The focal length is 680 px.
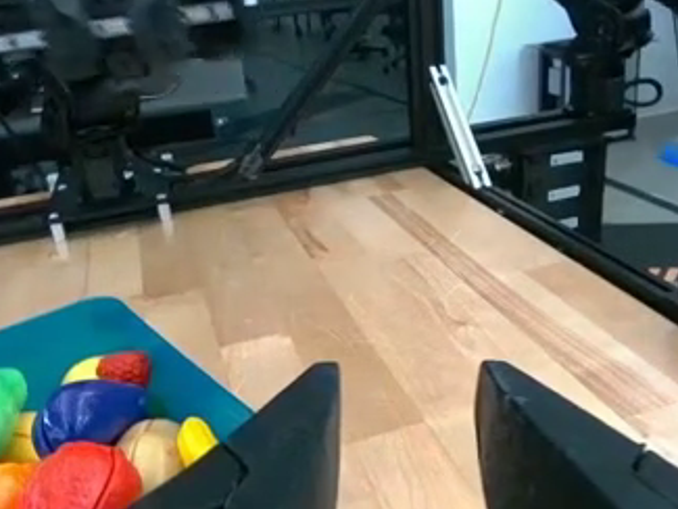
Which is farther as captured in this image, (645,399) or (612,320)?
(612,320)

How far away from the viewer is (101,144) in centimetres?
68.6

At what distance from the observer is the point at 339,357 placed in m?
0.425

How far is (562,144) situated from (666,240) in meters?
2.154

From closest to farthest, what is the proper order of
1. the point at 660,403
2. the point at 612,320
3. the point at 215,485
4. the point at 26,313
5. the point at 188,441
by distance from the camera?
the point at 215,485 → the point at 188,441 → the point at 660,403 → the point at 612,320 → the point at 26,313

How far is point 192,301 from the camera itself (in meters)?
0.523

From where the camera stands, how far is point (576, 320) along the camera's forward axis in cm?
43.8

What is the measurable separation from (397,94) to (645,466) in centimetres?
76.2

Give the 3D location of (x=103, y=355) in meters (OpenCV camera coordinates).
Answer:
(-0.127, 0.055, 0.364)

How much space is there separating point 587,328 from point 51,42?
1.367 feet

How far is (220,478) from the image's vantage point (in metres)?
0.064

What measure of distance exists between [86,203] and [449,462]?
1.709ft

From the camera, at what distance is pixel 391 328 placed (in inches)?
17.85

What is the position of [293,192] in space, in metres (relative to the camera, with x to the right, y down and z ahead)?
(-0.050, -0.067, 0.743)

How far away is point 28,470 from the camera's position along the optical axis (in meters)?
0.277

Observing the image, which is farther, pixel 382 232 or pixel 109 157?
pixel 109 157

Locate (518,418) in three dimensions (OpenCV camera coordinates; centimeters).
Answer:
(2.2, 2.0, 8.2)

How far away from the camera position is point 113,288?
55.9cm

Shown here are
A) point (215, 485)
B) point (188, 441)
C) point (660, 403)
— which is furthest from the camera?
point (660, 403)

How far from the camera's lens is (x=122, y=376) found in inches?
13.33

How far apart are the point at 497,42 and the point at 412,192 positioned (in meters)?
3.063

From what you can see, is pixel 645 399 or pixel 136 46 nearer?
pixel 645 399

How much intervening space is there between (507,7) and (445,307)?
3.313 m
